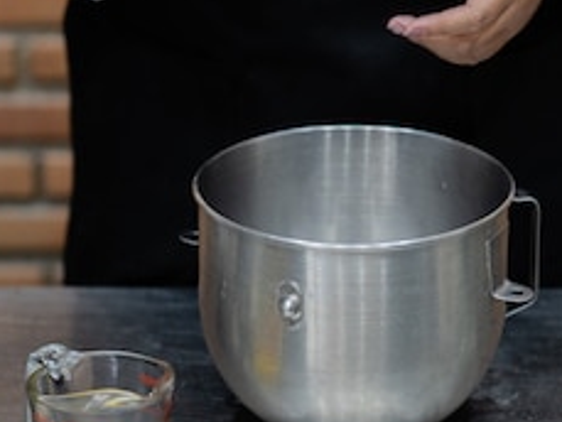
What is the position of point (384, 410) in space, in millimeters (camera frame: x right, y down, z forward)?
(64, 124, 1241)

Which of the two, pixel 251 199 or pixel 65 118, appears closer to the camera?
pixel 251 199

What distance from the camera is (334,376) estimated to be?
4.03 feet

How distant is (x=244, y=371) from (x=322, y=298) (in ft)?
0.31

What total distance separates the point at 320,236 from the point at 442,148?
11 cm

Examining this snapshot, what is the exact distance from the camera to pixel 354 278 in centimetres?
119

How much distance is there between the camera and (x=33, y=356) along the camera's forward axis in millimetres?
1289

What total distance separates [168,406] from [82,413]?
6 centimetres

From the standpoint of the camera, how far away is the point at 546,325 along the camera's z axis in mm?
1501

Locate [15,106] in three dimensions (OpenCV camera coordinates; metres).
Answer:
(-0.31, -0.12, 2.34)

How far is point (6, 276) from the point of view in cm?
240

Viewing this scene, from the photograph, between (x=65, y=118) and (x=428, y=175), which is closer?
(x=428, y=175)

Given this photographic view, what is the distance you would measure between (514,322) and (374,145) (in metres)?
0.19

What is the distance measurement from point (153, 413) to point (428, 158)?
0.30m

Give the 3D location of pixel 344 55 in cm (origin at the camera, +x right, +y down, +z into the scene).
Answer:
(5, -13, 164)

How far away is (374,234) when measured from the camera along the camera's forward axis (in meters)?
1.43

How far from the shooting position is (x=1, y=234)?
93.6 inches

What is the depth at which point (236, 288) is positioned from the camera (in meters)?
1.24

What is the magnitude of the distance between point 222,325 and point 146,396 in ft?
0.22

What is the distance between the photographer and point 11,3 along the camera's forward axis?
2.30m
